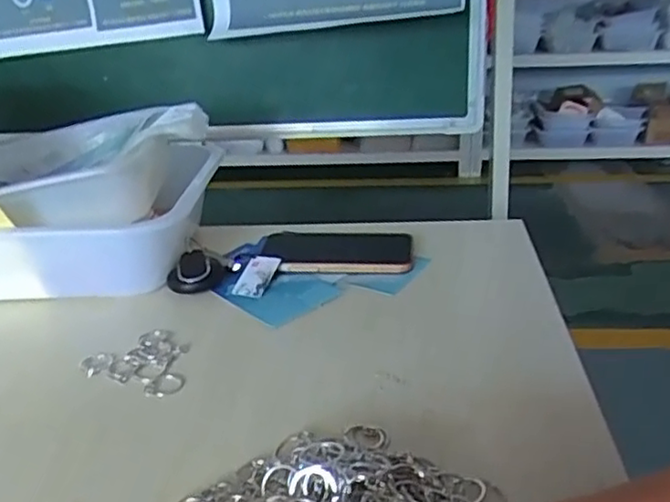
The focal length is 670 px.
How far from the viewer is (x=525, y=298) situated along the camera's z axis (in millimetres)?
558

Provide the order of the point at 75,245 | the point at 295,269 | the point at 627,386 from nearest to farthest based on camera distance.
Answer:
the point at 75,245 < the point at 295,269 < the point at 627,386

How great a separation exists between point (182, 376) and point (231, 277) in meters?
0.147

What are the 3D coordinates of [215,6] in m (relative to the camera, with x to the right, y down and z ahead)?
(-0.149, -0.305, 0.831)

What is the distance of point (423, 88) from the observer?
98.2 cm

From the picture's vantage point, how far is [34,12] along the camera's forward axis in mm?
850

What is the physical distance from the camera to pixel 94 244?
549mm

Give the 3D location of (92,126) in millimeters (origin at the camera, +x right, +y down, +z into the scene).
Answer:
(-268, -138, 735)

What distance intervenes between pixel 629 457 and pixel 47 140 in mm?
1855

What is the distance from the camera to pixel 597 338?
6.143ft

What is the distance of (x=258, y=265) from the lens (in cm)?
61.4

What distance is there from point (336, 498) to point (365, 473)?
19 mm

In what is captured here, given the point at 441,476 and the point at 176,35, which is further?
the point at 176,35

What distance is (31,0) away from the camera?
84.9 cm

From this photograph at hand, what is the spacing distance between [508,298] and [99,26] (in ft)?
2.058

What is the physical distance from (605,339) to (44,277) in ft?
5.417

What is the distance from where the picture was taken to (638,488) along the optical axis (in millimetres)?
282

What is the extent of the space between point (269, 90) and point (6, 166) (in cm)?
43.8

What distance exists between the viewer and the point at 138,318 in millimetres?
551

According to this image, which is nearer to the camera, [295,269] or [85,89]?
[295,269]

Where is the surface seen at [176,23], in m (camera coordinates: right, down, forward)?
(-0.201, -0.289, 0.845)

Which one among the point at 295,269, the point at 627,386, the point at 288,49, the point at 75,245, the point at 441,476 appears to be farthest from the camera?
the point at 627,386

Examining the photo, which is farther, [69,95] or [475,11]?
[69,95]
